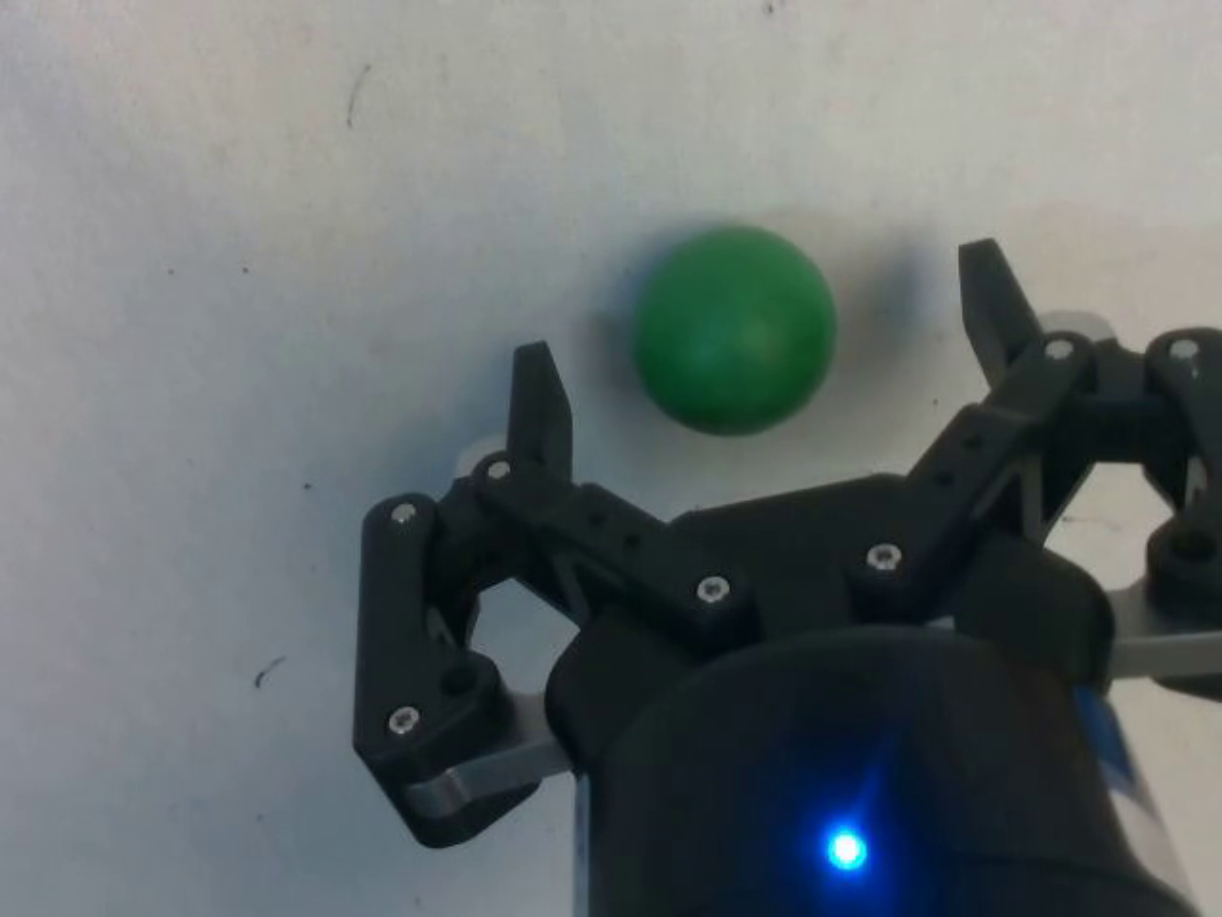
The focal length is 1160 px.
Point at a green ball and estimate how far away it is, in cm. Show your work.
Pixel: (736, 327)
Endpoints: (733, 226), (733, 434)
Apparent size = 434 - 226 = 208 px
Actual size ~ 4.1 cm
Distance = focal length * actual size / apparent size = 1160 * 4.1 / 208 = 22.9 cm
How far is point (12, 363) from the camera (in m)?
0.258
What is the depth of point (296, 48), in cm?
21.8
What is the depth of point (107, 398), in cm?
26.5
